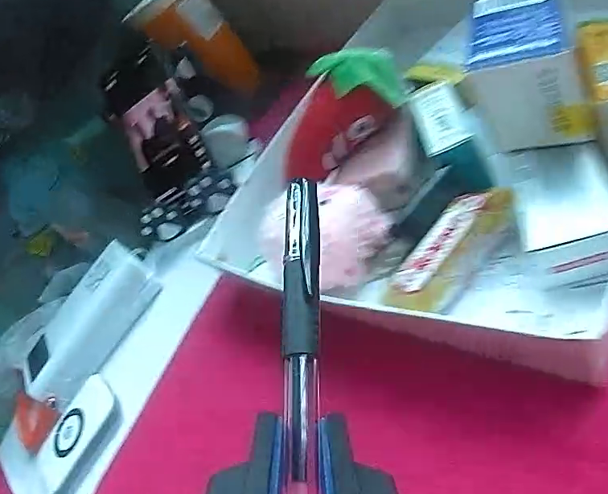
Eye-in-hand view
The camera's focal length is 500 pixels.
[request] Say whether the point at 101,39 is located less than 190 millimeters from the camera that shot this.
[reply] No
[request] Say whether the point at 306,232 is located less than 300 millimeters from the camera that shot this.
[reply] Yes
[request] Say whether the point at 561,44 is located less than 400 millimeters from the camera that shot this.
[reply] Yes
